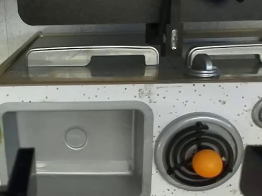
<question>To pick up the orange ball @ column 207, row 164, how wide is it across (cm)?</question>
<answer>4.7 centimeters</answer>
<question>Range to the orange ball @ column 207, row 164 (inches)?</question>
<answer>23.0 inches</answer>
